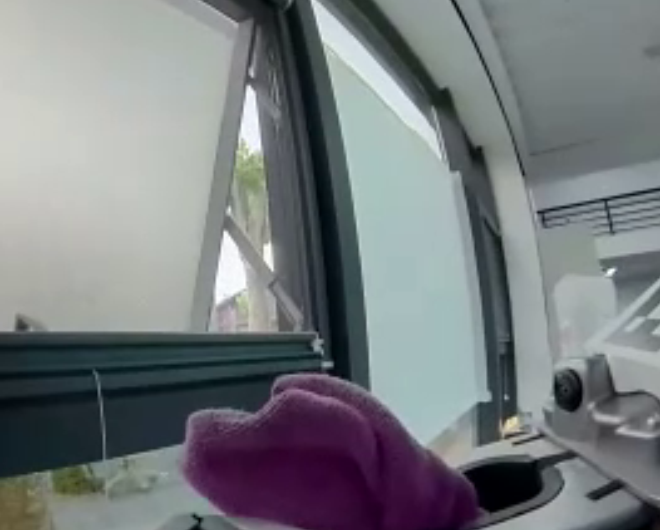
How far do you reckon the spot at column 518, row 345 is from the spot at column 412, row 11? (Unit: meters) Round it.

2.3 metres

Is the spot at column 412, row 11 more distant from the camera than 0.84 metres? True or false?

true

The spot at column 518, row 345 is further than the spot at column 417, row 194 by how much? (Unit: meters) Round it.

1.3 metres

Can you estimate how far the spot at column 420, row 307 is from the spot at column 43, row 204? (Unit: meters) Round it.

1.2 metres

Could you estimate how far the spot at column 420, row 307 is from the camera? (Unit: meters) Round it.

1.4 metres

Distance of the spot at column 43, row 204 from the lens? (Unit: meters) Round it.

0.5 metres

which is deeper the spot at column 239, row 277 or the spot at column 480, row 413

the spot at column 480, row 413

